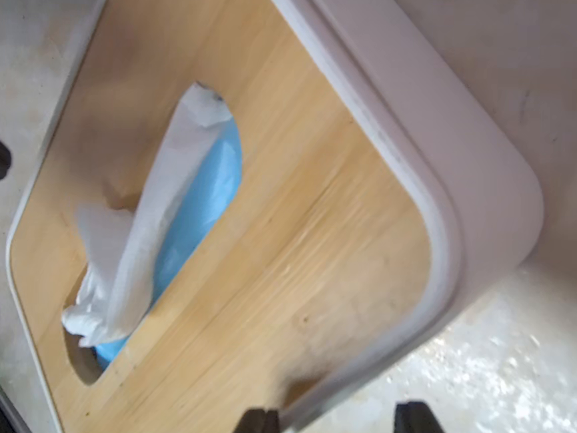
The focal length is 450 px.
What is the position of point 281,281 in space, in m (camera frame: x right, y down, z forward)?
(-0.001, 0.013, 0.101)

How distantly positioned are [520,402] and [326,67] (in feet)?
0.350

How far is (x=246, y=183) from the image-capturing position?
0.107m

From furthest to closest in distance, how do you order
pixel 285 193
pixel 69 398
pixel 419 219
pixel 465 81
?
1. pixel 69 398
2. pixel 465 81
3. pixel 285 193
4. pixel 419 219

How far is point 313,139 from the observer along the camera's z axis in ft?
0.298

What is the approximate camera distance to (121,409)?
152 millimetres

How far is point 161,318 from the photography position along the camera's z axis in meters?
0.132

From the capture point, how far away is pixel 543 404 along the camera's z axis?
0.123 m

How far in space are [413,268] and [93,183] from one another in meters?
0.118

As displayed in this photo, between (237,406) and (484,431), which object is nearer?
(237,406)

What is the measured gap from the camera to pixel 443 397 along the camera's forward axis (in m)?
0.144

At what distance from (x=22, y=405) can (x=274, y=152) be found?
41.9 centimetres

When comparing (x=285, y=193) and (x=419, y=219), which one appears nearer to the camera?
(x=419, y=219)

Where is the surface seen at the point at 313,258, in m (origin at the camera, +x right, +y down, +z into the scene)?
(0.006, 0.008, 0.094)

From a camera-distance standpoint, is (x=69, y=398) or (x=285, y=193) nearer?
(x=285, y=193)

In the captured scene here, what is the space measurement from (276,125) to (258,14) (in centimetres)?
2.3

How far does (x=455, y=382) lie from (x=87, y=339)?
0.369ft

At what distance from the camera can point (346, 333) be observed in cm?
9.1

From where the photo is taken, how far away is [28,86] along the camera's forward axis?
0.343 metres

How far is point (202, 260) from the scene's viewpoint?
11.9 cm

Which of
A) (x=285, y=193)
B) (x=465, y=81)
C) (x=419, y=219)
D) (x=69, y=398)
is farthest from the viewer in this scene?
(x=69, y=398)

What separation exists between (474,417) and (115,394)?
114 mm

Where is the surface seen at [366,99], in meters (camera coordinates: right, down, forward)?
(0.015, -0.021, 0.082)
